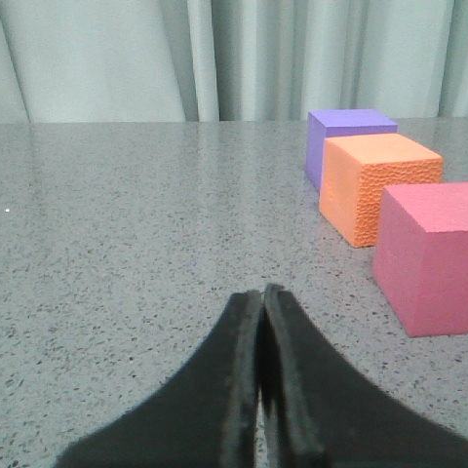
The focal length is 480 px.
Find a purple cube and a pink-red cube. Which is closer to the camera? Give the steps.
Purple cube: pixel (330, 122), depth: about 39.9 cm
Pink-red cube: pixel (459, 253), depth: about 22.2 cm
Comparison: 22.2 < 39.9
Answer: pink-red cube
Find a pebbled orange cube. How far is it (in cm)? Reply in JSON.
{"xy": [362, 163], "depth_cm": 30.0}
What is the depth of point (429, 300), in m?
0.23
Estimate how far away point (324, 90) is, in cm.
64.3
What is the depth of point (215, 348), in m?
0.09
